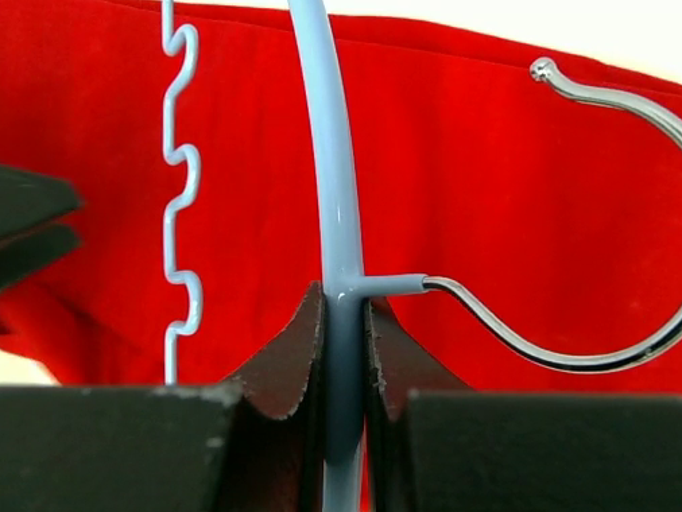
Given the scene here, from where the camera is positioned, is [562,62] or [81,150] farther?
[81,150]

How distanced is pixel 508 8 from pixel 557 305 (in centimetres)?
14.7

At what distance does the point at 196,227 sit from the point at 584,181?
0.654 ft

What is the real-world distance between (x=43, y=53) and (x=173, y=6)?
0.373ft

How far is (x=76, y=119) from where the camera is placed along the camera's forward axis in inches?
13.78

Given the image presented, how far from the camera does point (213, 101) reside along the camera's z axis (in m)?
0.297

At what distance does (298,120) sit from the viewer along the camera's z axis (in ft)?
0.892

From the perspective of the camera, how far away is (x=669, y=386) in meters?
0.196

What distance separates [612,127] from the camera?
208 mm

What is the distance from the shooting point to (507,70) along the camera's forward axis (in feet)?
0.743

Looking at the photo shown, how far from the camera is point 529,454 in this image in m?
0.032

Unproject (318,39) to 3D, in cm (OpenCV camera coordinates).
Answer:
(-0.6, -5.7, 13.6)

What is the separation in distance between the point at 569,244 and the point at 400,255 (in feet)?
0.239

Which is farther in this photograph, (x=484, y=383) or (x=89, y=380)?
(x=89, y=380)

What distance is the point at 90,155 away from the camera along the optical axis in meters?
0.341

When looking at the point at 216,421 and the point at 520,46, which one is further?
the point at 520,46

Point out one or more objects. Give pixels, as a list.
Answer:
- hanger (326,156)

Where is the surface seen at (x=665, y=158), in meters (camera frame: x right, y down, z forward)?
(0.126, -0.038, 0.199)
